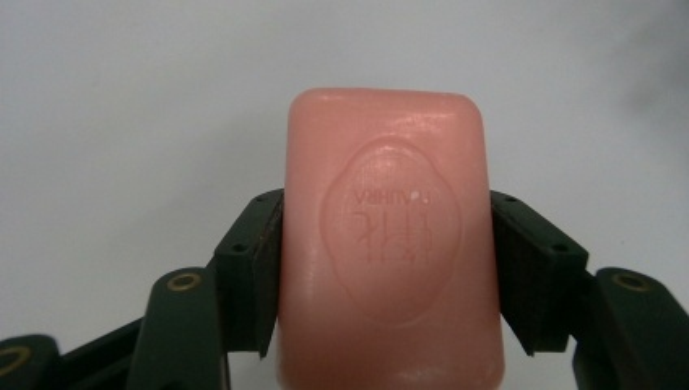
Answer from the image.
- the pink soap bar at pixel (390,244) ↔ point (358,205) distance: 11 mm
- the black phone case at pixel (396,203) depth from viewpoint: can't see any black phone case
